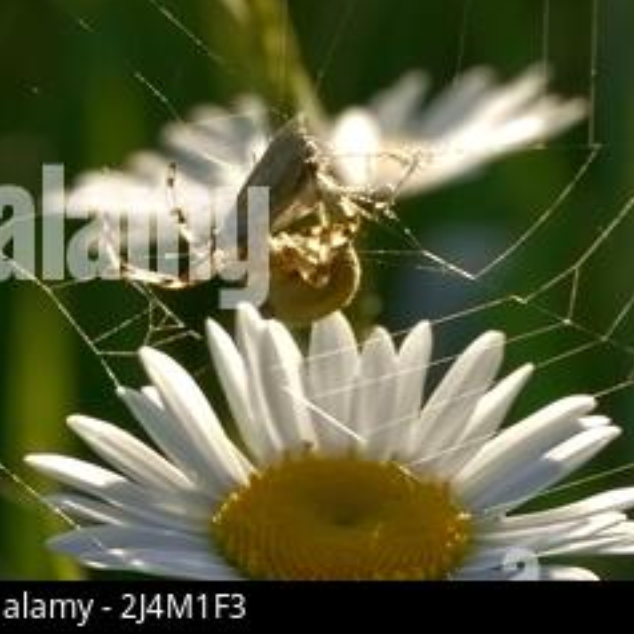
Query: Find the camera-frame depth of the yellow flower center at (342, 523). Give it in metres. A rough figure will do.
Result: 0.28 m
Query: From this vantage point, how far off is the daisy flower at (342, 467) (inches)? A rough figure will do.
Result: 11 in
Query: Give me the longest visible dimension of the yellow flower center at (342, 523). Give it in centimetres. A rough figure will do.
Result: 2 cm
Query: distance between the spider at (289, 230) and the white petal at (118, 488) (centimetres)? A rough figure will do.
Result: 3 cm
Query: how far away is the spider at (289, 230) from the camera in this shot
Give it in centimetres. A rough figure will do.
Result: 29 cm
